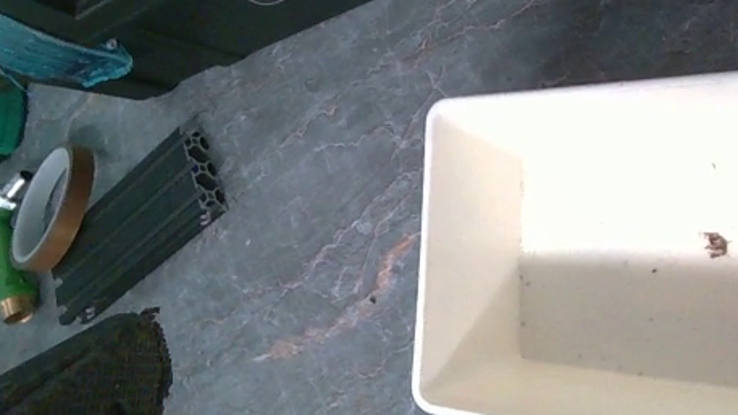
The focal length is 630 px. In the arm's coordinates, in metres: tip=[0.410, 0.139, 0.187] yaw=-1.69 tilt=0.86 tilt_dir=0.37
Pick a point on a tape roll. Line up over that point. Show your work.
Tape roll: at (44, 247)
Going straight down, the gripper lands at: (666, 309)
Offset right in the image ~ -0.383 m
Offset up in the image ~ 0.035 m
Image right, in the arm's axes = (cos(yaw), sin(yaw)) = (cos(-1.69), sin(-1.69)) = (-0.119, -0.993)
Image up, in the arm's axes = (-sin(yaw), cos(yaw)) = (0.993, -0.119)
Move = offset right * image right + offset up * image up = -0.383 * (-0.119, -0.993) + 0.035 * (0.993, -0.119) = (0.080, 0.376) m
New position = tip + move = (0.410, 0.139) + (0.080, 0.376) = (0.490, 0.515) m
Distance to move = sqrt(0.080**2 + 0.376**2) = 0.384 m
Lined up before moving (within 0.02 m)? 0.384 >= 0.02, so no
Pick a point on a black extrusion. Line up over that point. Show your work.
Black extrusion: at (170, 197)
Going straight down, the gripper lands at: (666, 309)
Offset right in the image ~ -0.279 m
Offset up in the image ~ 0.062 m
Image right, in the arm's axes = (cos(yaw), sin(yaw)) = (cos(-1.69), sin(-1.69)) = (-0.119, -0.993)
Image up, in the arm's axes = (-sin(yaw), cos(yaw)) = (0.993, -0.119)
Move = offset right * image right + offset up * image up = -0.279 * (-0.119, -0.993) + 0.062 * (0.993, -0.119) = (0.095, 0.270) m
New position = tip + move = (0.410, 0.139) + (0.095, 0.270) = (0.505, 0.409) m
Distance to move = sqrt(0.095**2 + 0.270**2) = 0.286 m
Lined up before moving (within 0.02 m)? 0.286 >= 0.02, so no
